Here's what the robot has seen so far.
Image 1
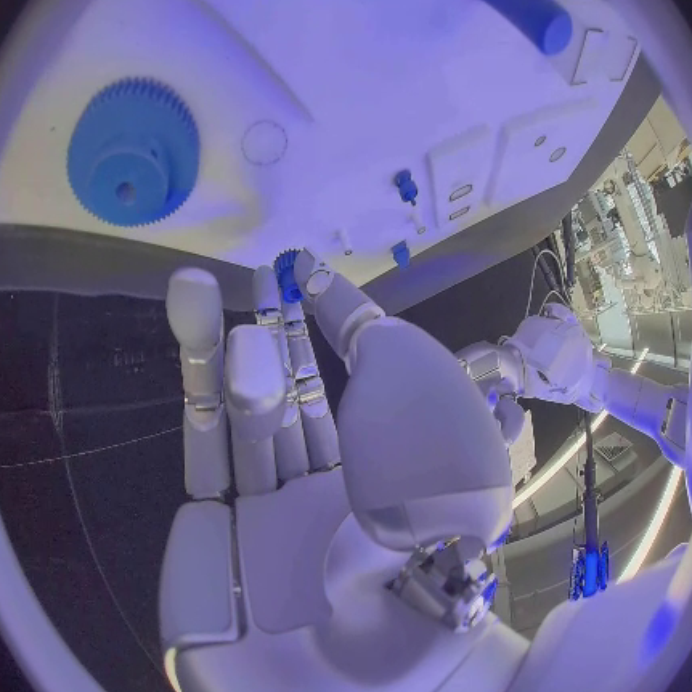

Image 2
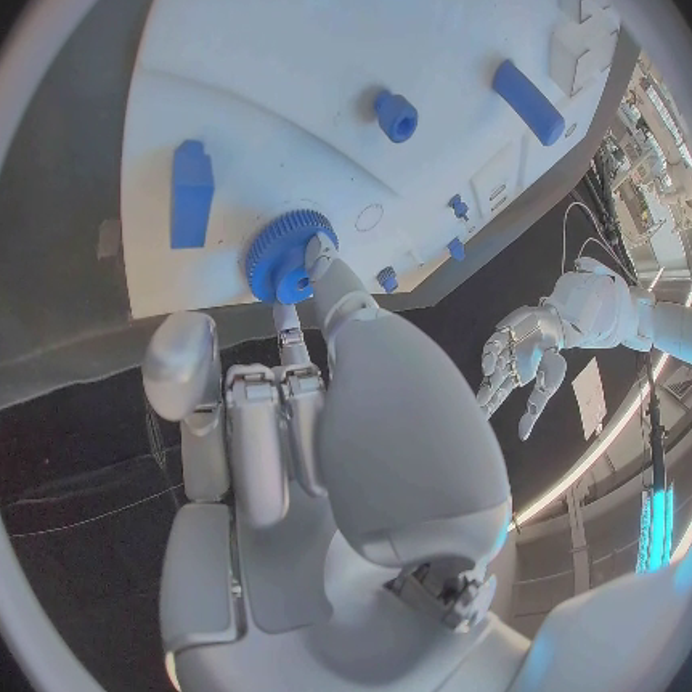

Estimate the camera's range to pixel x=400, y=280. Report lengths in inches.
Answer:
12.1in
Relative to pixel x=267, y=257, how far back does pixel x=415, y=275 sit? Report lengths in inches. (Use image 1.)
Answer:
8.1in
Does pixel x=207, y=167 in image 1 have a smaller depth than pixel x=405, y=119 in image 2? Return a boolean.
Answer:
false
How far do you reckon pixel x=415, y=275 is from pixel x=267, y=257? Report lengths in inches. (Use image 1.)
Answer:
11.4in
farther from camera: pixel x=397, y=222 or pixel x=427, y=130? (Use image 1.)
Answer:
pixel x=397, y=222
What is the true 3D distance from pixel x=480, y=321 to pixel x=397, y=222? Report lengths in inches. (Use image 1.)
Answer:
22.9in
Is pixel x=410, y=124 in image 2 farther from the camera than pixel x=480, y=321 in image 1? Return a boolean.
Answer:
false
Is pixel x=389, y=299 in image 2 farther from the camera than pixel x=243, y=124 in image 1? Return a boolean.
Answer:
true
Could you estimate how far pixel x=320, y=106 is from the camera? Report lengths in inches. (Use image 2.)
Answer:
2.4in
